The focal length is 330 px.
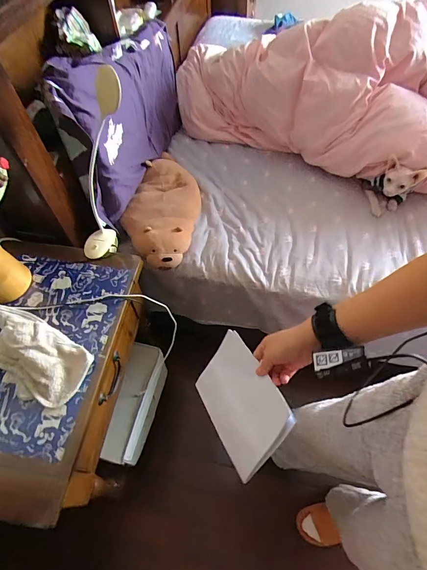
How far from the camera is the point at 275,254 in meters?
1.00

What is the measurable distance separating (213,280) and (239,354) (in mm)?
406

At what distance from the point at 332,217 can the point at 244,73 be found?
1.890ft

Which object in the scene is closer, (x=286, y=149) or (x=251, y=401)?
(x=251, y=401)

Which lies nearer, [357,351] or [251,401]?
[357,351]

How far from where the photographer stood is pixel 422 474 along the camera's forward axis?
0.34 m

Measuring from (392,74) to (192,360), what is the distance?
1.22 metres

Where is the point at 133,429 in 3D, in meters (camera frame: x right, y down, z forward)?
(-0.236, 0.426, 0.970)

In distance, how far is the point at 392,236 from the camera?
3.381 feet

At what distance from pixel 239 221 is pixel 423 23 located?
0.85m

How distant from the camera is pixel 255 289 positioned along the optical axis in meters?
0.97

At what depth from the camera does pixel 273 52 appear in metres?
1.02

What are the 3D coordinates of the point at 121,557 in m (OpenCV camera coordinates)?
(-0.303, 0.892, 1.083)

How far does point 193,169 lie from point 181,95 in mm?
284

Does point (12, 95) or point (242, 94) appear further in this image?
point (242, 94)

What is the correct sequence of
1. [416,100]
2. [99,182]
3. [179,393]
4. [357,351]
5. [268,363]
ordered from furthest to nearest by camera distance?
[179,393]
[416,100]
[99,182]
[268,363]
[357,351]

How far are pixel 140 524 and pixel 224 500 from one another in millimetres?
306

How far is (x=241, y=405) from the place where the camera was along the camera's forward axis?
22.23 inches

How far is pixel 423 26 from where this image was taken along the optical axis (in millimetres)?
1040

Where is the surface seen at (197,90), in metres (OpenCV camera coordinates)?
(-0.057, -0.693, 1.177)

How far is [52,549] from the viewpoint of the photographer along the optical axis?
104.5 centimetres

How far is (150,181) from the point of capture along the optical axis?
1037 mm

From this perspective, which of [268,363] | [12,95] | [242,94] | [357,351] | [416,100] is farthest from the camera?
[242,94]
